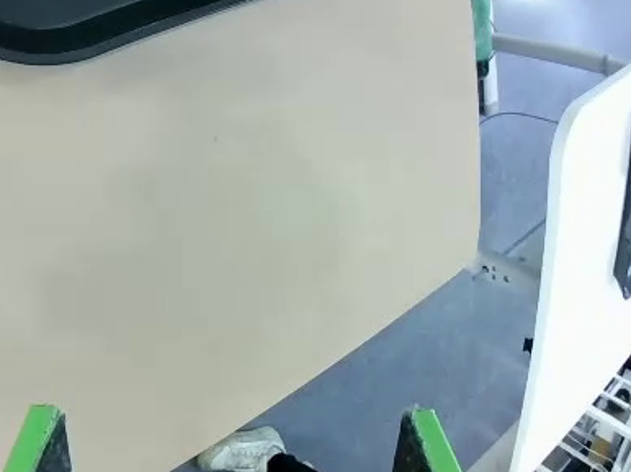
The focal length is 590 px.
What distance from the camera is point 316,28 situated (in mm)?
300

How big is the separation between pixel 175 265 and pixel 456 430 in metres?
2.495

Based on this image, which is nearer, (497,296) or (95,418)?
(95,418)

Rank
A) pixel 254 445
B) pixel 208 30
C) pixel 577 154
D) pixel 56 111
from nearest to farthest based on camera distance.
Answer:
pixel 56 111 → pixel 208 30 → pixel 577 154 → pixel 254 445

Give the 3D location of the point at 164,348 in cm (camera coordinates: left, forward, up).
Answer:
(8.1, 30.7, -6.1)

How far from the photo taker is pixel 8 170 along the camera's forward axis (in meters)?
0.223

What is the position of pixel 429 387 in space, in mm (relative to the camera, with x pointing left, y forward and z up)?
(-450, 2217, -583)

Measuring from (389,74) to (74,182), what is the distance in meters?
0.196

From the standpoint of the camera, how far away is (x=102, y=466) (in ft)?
1.005

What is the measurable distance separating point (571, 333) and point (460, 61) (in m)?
0.486

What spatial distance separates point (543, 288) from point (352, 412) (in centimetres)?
142.8

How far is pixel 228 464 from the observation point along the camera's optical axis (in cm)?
159.3

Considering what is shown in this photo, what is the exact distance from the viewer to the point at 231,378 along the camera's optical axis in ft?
1.138

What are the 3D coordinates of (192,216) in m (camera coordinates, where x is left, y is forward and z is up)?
(0.061, 0.290, 0.010)

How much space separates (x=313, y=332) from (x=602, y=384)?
0.777 meters

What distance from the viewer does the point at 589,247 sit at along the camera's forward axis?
2.194 ft

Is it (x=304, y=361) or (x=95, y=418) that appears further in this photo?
(x=304, y=361)

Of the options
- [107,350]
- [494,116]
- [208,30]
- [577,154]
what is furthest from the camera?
[494,116]

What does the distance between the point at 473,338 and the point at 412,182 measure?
2046 mm

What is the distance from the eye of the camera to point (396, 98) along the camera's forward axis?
35.4 centimetres

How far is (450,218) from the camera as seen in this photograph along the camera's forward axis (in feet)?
1.426

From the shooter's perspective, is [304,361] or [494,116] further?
[494,116]

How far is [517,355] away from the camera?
264.8 cm
